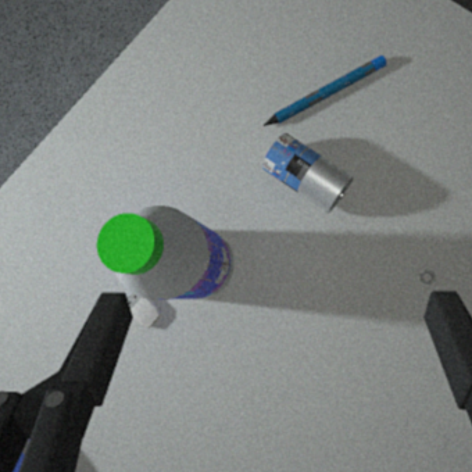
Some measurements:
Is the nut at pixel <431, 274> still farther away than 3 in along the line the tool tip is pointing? yes
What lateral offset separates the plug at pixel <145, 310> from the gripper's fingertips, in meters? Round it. left: 0.10 m
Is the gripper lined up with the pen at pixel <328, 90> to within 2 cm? no
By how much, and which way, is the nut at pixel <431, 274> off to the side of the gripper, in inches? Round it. right: 5 in
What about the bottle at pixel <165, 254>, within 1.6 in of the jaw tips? no
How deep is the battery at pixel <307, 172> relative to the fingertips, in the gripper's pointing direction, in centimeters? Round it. 17 cm
